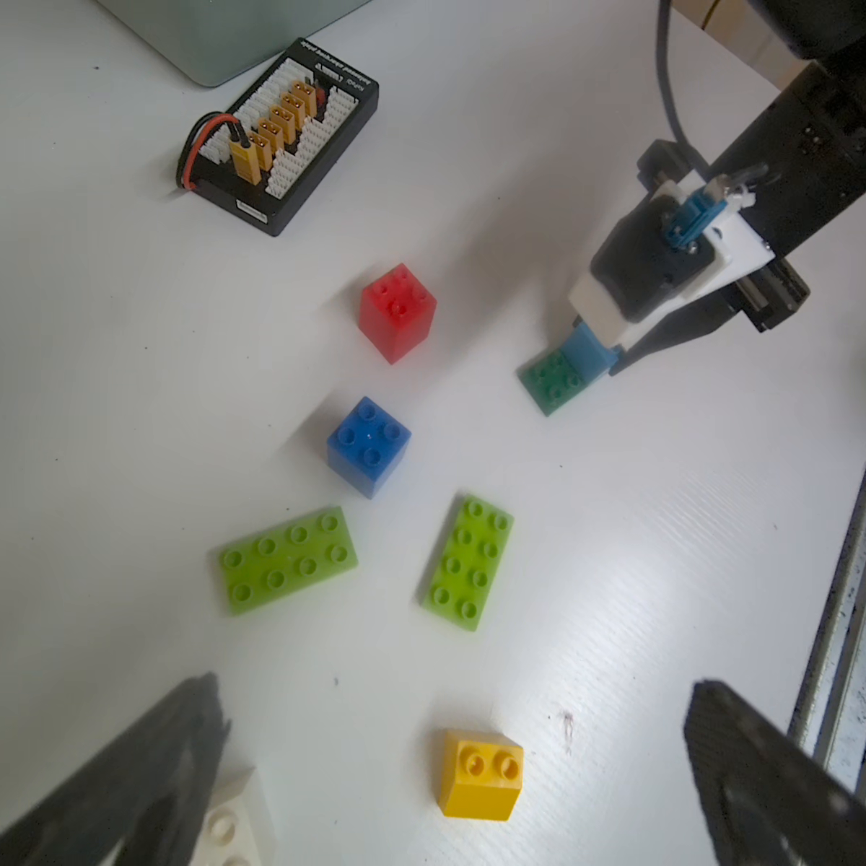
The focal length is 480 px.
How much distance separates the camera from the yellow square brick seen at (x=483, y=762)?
Roughly 0.215m

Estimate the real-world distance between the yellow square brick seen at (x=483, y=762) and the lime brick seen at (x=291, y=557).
Roughly 0.126m

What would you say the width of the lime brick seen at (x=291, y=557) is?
Roughly 0.032m

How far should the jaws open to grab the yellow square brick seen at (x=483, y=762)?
Roughly 0.035m

